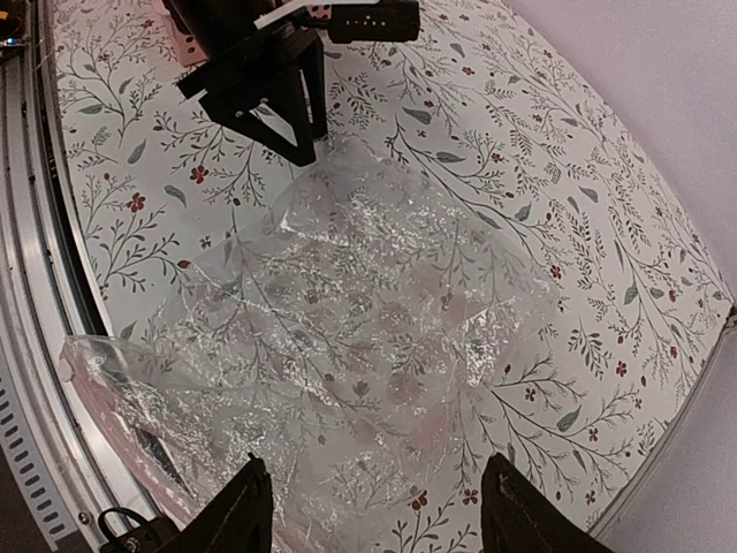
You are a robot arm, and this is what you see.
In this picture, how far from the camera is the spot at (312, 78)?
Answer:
Roughly 25.9 cm.
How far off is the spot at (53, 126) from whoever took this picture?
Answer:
Roughly 31.1 cm.
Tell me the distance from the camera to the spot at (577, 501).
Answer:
Roughly 28.7 cm.
